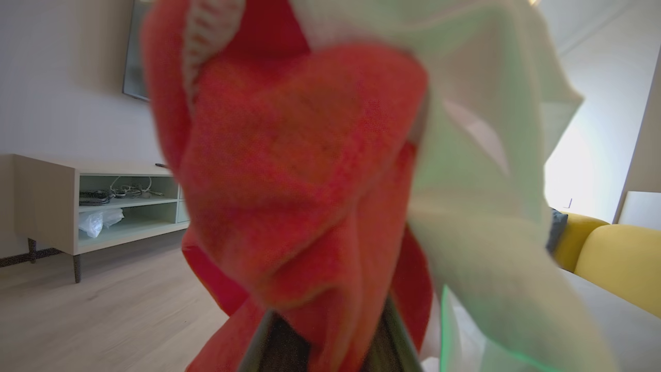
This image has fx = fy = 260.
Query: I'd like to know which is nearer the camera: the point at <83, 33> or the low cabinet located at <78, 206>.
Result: low cabinet located at <78, 206>
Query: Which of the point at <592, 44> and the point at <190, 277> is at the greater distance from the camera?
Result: point at <592, 44>
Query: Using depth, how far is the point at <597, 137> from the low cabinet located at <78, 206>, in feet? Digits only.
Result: 9.7
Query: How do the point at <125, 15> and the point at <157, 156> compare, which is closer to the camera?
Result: point at <125, 15>
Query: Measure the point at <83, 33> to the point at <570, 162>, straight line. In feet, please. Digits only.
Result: 10.3
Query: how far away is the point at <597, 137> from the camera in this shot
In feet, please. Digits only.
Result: 5.6
